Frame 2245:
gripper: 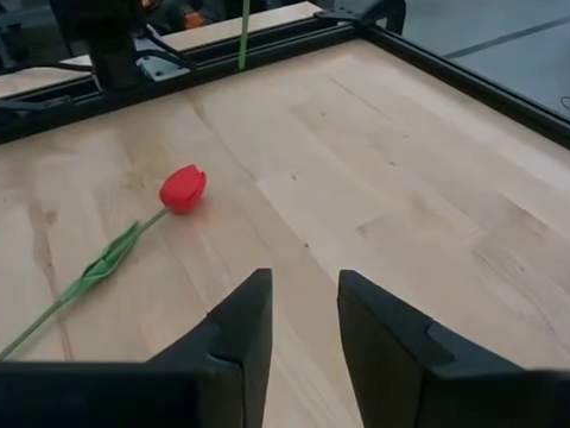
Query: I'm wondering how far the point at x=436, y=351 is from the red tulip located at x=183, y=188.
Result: 11.6 inches.
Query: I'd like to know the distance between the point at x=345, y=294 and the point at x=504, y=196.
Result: 12.7 inches.
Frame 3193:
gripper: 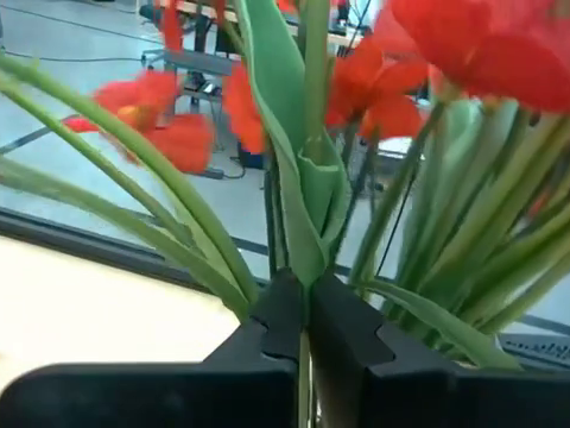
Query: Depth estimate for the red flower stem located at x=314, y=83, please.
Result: 3.9 inches.
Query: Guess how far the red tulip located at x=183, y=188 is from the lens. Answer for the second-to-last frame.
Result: 13.0 inches.
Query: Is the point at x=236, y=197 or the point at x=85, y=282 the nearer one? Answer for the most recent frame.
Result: The point at x=85, y=282.
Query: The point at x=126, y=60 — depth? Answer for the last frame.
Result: 145.3 inches.
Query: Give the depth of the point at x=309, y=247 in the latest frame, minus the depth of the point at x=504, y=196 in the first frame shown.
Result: -10.1 inches.
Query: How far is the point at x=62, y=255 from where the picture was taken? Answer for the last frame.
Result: 14.4 inches.
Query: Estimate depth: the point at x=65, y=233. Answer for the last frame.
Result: 14.8 inches.
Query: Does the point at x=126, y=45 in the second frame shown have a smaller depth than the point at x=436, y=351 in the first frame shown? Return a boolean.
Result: False
